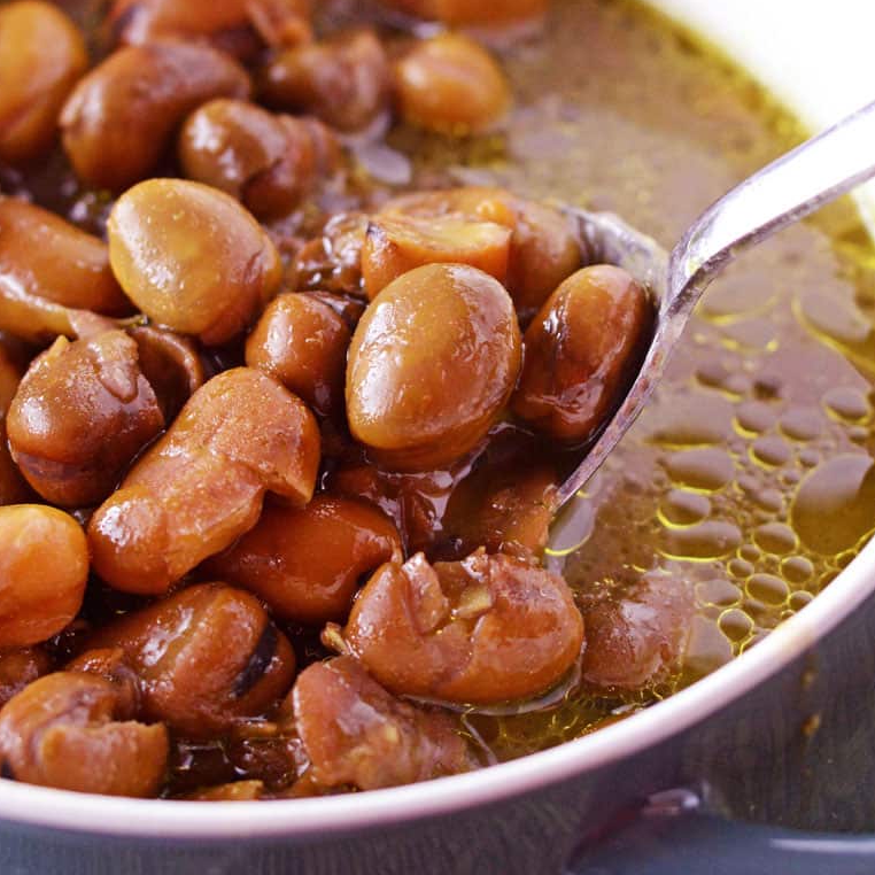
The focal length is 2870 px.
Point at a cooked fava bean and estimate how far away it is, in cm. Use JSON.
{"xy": [465, 629], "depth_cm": 23.5}
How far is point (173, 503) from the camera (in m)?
0.236
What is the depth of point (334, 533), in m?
0.241
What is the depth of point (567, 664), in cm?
23.9
